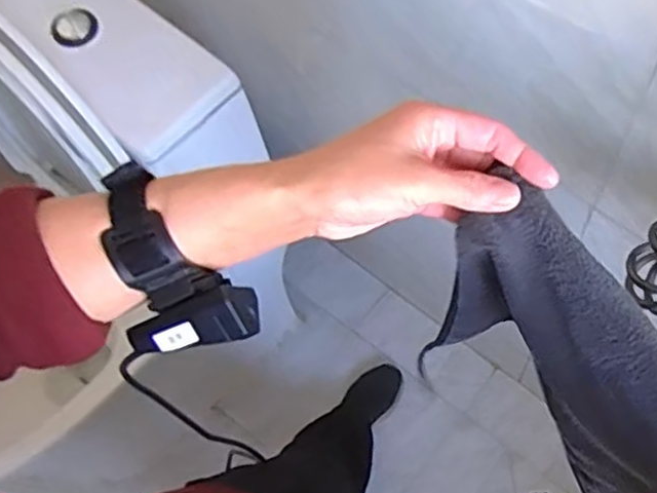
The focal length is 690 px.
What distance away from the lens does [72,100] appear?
783 millimetres

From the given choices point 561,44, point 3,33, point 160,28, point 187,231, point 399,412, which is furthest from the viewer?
point 399,412

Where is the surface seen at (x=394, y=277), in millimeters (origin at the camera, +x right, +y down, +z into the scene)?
(149, 69, 1478)

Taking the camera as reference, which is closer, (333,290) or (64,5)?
(64,5)

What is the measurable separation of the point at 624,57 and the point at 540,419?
0.93 metres

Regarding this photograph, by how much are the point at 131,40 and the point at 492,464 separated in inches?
36.65

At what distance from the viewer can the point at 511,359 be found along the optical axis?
133.8 cm

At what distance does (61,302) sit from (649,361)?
328 mm

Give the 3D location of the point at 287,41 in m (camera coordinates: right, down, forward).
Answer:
(-0.044, -0.269, 0.982)

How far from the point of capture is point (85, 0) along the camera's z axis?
0.91 meters

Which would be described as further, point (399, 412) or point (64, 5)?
point (399, 412)

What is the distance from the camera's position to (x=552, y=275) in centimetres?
40.1

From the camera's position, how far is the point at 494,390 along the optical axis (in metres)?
1.34

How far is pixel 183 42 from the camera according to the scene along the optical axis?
88.4cm

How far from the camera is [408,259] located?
1.47 m

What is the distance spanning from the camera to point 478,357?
1.38m

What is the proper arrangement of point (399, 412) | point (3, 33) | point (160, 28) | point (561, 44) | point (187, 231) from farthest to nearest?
1. point (399, 412)
2. point (160, 28)
3. point (3, 33)
4. point (561, 44)
5. point (187, 231)

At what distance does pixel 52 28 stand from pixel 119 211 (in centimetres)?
59.2

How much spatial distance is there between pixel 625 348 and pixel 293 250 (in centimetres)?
109.4

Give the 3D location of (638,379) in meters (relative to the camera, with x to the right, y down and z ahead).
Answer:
(0.183, 0.078, 0.377)

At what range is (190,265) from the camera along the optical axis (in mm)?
399

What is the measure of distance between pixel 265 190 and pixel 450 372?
109.4cm

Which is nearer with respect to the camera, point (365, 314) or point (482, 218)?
point (482, 218)
